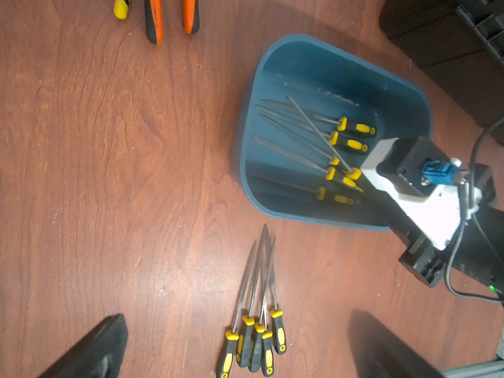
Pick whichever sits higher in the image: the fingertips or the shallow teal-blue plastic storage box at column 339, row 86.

In the image, the shallow teal-blue plastic storage box at column 339, row 86 appears higher than the fingertips.

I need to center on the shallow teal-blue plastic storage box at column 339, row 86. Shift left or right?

Hmm, right.

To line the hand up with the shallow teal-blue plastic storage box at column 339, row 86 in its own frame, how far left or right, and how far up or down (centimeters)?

Shift 12.5 cm right and 5.2 cm up.

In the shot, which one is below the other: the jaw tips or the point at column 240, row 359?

The point at column 240, row 359 appears below the jaw tips in the shot.

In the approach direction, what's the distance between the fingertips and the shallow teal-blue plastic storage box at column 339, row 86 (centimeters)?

That'd be 26.1 cm.

